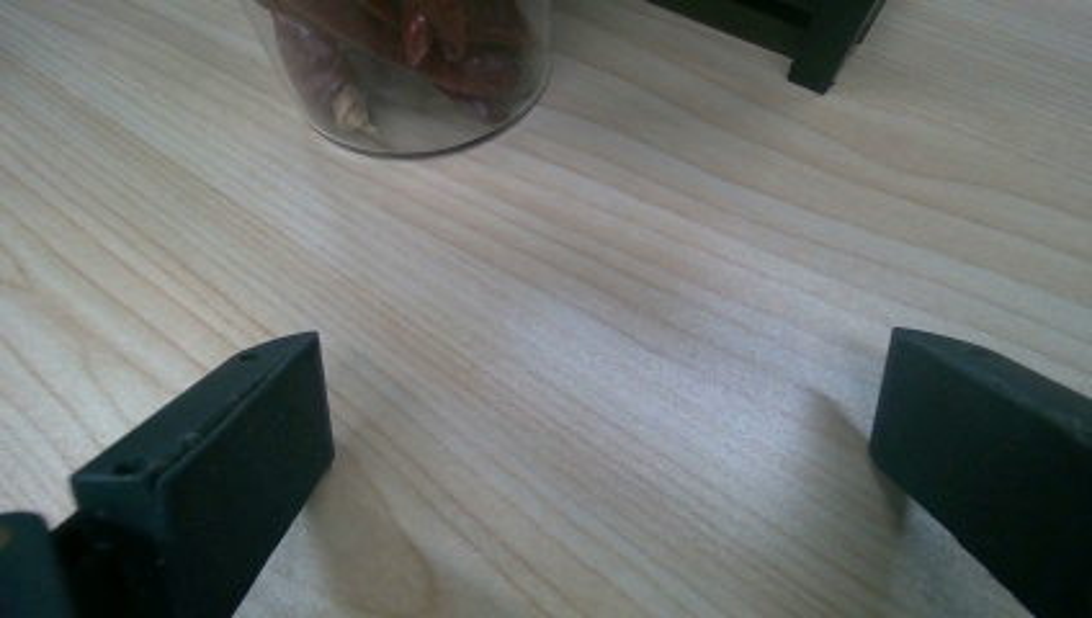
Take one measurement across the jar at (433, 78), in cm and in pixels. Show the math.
Real span ≈ 5.7 cm
Edges: (284, 78), (547, 78)
Span in the image = 547 − 284 = 263 px
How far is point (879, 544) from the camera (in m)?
0.089
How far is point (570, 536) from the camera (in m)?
0.089
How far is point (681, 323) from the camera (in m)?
0.107
